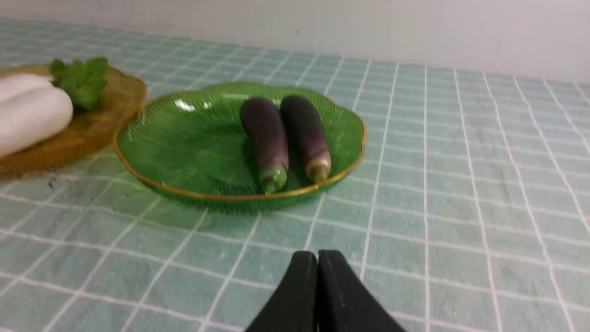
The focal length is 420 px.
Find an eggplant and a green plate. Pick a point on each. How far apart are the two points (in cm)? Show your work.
Eggplant: at (263, 126), depth ≈ 43.9 cm
Green plate: at (183, 148), depth ≈ 46.7 cm
Gap in the image plane ≈ 9.5 cm
Depth gap = 46.7 - 43.9 = 2.8 cm
Straight-line distance = √(gap in the image plane² + depth gap²) = √(9.5² + 2.8²) = 9.9 cm
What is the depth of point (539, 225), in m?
0.383
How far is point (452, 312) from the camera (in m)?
0.296
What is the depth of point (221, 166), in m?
0.441
